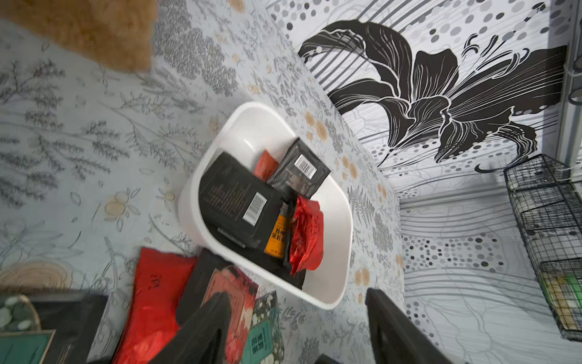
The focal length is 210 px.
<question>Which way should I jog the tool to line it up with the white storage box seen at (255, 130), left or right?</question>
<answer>Left, judging by the image.</answer>
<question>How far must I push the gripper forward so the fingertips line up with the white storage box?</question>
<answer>7.8 inches forward.</answer>
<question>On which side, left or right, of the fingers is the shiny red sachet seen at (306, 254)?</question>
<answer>That's right.</answer>
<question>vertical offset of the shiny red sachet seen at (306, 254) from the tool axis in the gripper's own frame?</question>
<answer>It's 3.7 inches down.</answer>
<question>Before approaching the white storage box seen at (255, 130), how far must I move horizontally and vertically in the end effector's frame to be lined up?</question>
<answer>Go 1.9 inches left and 1.0 inches up.</answer>
